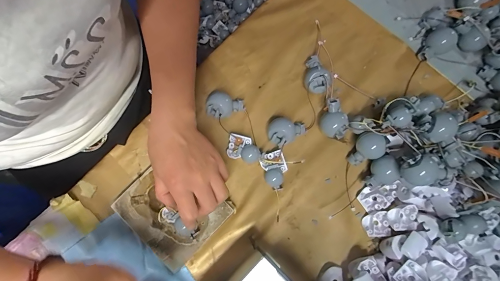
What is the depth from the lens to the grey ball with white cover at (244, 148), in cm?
38.1
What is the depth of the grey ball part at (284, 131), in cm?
38.4
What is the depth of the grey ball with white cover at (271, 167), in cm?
37.6
